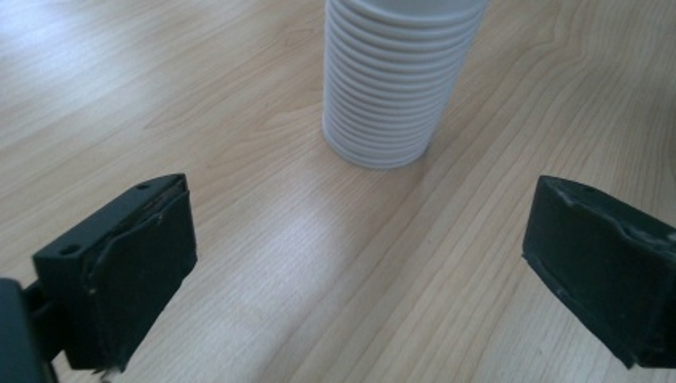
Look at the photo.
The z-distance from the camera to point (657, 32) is 317 millimetres.
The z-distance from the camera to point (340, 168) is 215 millimetres.
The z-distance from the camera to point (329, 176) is 211 millimetres.
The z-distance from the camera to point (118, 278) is 63 millimetres.
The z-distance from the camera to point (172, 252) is 81 millimetres.
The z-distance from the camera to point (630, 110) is 258 millimetres.
